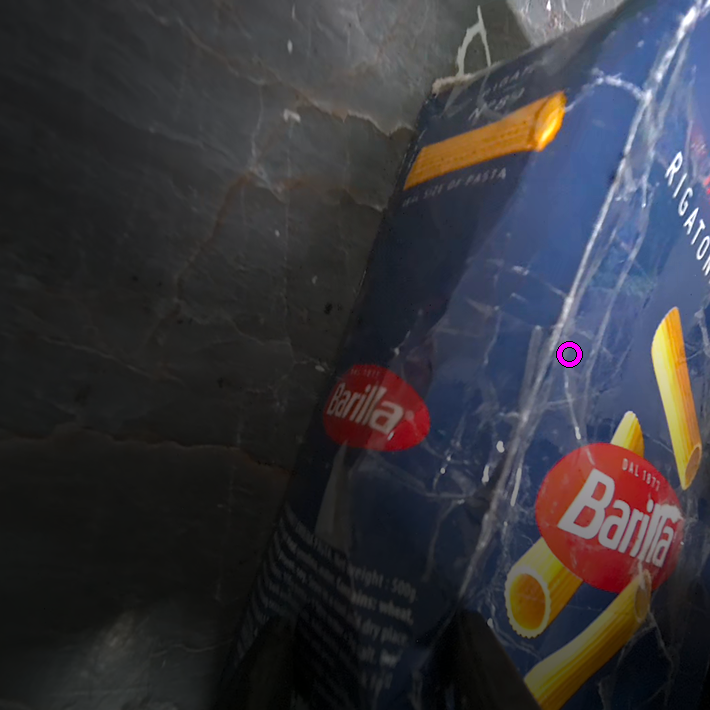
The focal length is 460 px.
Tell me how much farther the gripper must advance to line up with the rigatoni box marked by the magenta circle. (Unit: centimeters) 2.3 cm
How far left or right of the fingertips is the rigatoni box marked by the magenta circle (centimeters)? 4.0 cm right
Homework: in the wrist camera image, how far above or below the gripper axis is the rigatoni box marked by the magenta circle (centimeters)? 5.2 cm up
